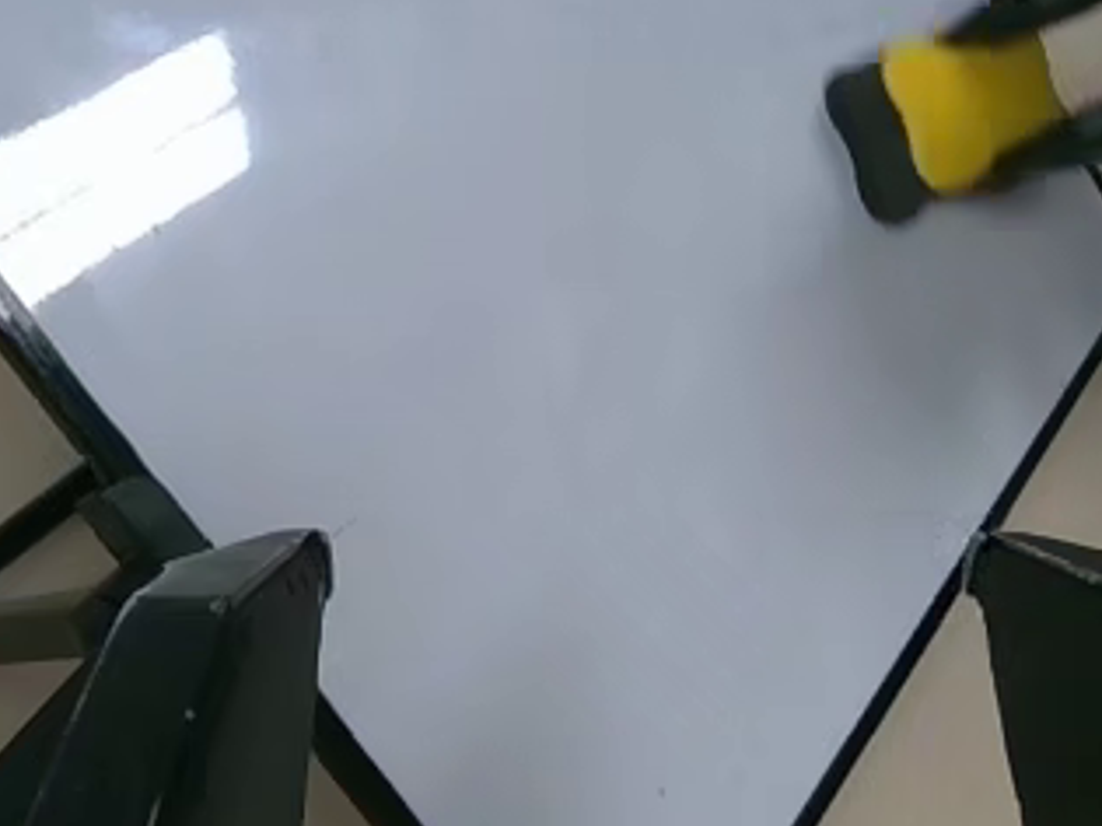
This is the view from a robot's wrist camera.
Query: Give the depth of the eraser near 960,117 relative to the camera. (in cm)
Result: 29.9 cm
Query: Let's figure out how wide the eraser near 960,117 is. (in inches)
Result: 1.4 in
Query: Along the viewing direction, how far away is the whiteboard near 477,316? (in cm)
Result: 22.8 cm
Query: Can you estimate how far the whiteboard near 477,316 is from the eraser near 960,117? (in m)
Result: 0.134 m
